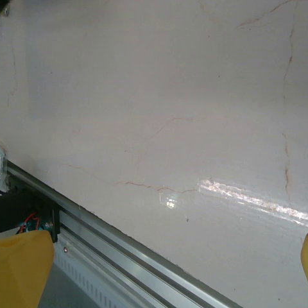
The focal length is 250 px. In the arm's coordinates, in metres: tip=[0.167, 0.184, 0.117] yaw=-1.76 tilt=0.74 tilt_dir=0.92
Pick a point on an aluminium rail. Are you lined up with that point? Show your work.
Aluminium rail: at (130, 256)
Where the gripper would land if lowered vertically: (273, 183)
Offset right in the picture ~ -0.158 m
Offset up in the picture ~ -0.121 m
Picture right, in the arm's axes = (cos(yaw), sin(yaw)) = (cos(-1.76), sin(-1.76)) = (-0.188, -0.982)
Picture up, in the arm's axes = (-sin(yaw), cos(yaw)) = (0.982, -0.188)
Move = offset right * picture right + offset up * picture up = -0.158 * (-0.188, -0.982) + (-0.121) * (0.982, -0.188) = (-0.089, 0.178) m
New position = tip + move = (0.167, 0.184) + (-0.089, 0.178) = (0.078, 0.362) m
Length of the move = sqrt((-0.089)**2 + 0.178**2) = 0.199 m
Lined up (within 0.02 m)? 0.199 >= 0.02, so no
